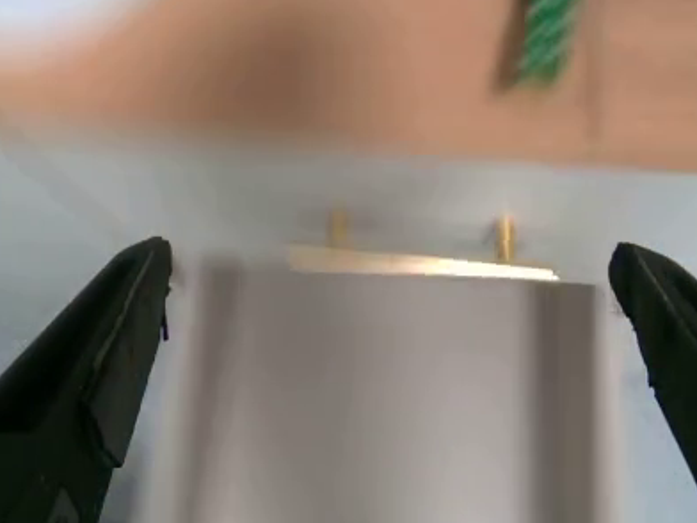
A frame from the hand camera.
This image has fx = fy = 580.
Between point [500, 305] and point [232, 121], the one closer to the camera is point [232, 121].
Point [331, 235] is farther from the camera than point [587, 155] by 0.135 meters.
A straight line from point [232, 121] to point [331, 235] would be 0.140 meters long.
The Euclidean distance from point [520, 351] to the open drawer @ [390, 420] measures 0.146 meters.
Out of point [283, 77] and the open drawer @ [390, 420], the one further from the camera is the open drawer @ [390, 420].
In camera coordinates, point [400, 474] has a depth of 0.558 meters.
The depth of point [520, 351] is 0.575 meters.
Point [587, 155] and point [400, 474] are 0.428 meters apart.
